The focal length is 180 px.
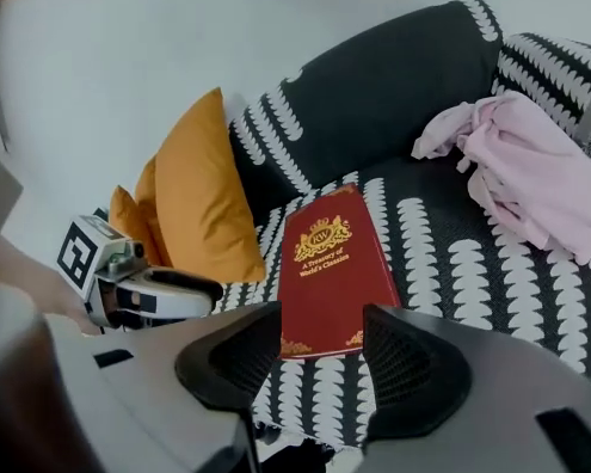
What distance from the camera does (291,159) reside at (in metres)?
0.46

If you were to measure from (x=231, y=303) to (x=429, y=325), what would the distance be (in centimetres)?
46.5

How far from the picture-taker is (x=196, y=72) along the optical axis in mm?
377

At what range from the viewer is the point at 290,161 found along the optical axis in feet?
1.53

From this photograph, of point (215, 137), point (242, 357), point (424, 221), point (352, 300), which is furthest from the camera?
point (215, 137)

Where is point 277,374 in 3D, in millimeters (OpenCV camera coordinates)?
(-35, 229, 267)

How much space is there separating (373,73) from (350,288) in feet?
1.40

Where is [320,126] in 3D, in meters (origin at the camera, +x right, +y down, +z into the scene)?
(0.055, -0.264, 0.381)

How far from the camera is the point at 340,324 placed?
192 millimetres

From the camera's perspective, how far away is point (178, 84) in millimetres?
406

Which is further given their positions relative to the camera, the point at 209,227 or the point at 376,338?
the point at 209,227

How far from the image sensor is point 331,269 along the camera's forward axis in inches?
9.64

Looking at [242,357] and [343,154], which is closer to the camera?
[242,357]

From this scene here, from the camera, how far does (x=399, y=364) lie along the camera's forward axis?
0.206ft

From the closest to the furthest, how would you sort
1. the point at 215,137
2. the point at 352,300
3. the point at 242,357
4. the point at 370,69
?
the point at 242,357 < the point at 352,300 < the point at 370,69 < the point at 215,137

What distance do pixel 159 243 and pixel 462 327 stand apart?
2.739 feet

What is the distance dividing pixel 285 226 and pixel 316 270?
146 mm

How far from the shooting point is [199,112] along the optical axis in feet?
1.29

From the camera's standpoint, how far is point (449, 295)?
169 mm

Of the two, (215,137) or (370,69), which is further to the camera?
(215,137)

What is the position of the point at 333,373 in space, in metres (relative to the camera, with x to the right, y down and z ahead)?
(0.046, 0.190, 0.217)

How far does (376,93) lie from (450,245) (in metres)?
0.34

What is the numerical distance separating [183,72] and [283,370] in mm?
773
